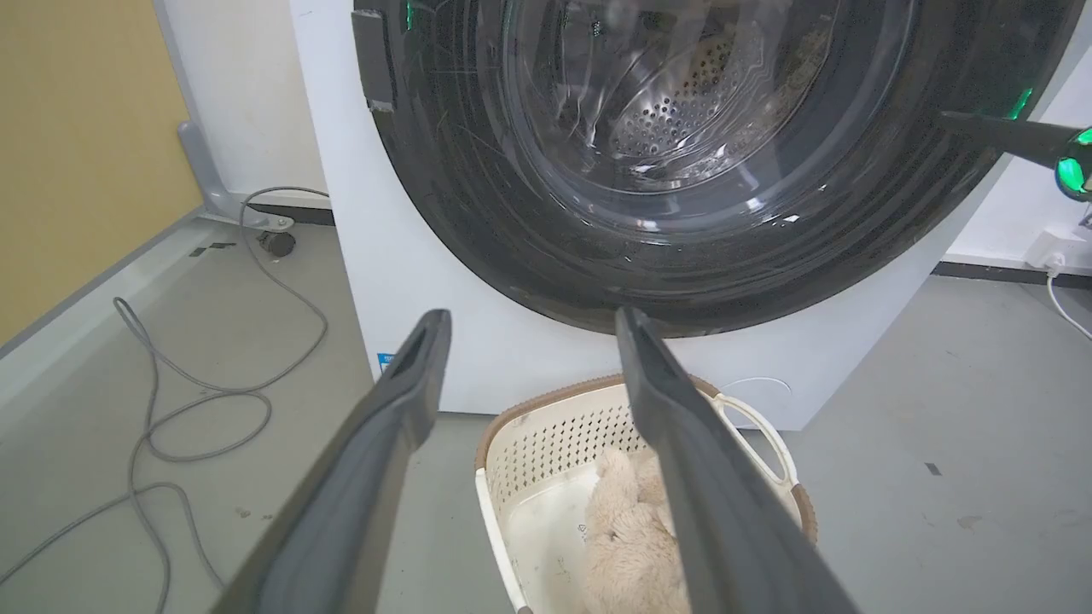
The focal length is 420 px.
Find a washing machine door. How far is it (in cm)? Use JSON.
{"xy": [511, 212], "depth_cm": 37.8}
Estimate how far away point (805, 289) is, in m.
0.41
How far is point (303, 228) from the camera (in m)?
1.03
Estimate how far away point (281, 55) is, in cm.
81.6
